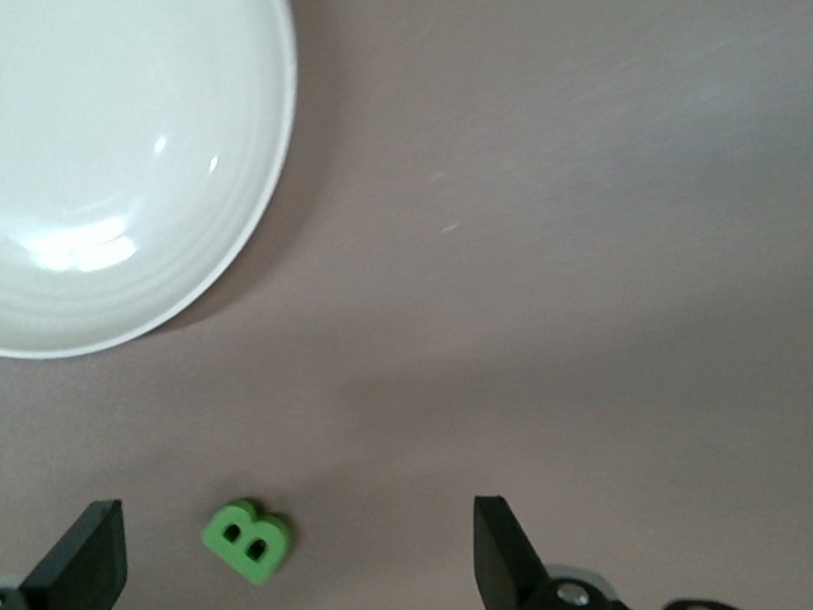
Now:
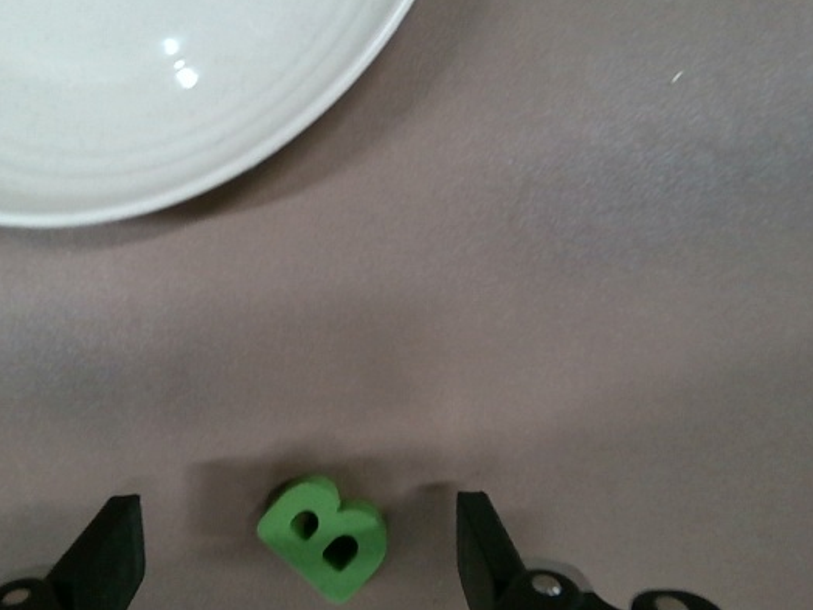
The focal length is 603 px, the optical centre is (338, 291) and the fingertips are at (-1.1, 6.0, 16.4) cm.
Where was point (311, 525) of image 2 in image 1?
[236, 533]
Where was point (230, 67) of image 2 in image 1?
[162, 237]
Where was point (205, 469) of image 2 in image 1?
[166, 501]
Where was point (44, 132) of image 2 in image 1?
[43, 285]
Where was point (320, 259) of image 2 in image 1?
[231, 358]
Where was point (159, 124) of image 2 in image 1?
[119, 276]
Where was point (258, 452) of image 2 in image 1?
[200, 487]
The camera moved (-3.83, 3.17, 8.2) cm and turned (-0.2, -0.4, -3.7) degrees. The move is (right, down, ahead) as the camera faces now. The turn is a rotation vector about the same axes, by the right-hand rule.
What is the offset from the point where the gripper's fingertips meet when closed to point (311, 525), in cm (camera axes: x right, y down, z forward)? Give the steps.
Match in image 1: (236, 533)
Lens distortion: small
Corrected for the turn = (236, 533) rotated by (0.2, 0.4, 3.7) degrees = (225, 523)
Parallax in x = 225 - 311 = -86 px
Pixels from centre = 225 - 338 = -113 px
Depth = (focal length × move right - pixels from centre × move ahead) / parallax = (603 × (-3.83) - (-113) × 8.2) / (-86) = (-2309.49 - (-926.6)) / (-86) = -1382.89 / (-86) = 16.1 cm
Right of the camera = (x - centre x) × depth / focal length = (311 - 338) × 16.1 / 603 = -0.7 cm
Down from the camera = (y - centre y) × depth / focal length = (525 - 291) × 16.1 / 603 = 6.2 cm
Offset = (right, down, depth) - fingertips = (-0.7, 6.2, 16.1) - (-1.1, 6.0, 16.4) = (0.4, 0.2, -0.3) cm
Between the fingers? yes
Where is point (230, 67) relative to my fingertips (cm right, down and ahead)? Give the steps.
Match in image 1: (162, 237)
Lens distortion: small
Corrected for the turn = (162, 237) rotated by (0.2, 0.4, 3.7) degrees = (170, 224)
Parallax in y = 224 - 67 = 157 px
Pixels from centre = 224 - 291 = -67 px
Depth = (focal length × move down - pixels from centre × move ahead) / parallax = (603 × 3.17 - (-67) × 8.2) / 157 = (1911.51 - (-549.4)) / 157 = 2460.91 / 157 = 15.7 cm
Right of the camera = (x - centre x) × depth / focal length = (230 - 338) × 15.7 / 603 = -2.8 cm
Down from the camera = (y - centre y) × depth / focal length = (67 - 291) × 15.7 / 603 = -5.8 cm
Offset = (right, down, depth) - fingertips = (-2.8, -5.8, 15.7) - (-1.1, 6.0, 16.4) = (-1.7, -11.8, -0.7) cm
Between the fingers? no
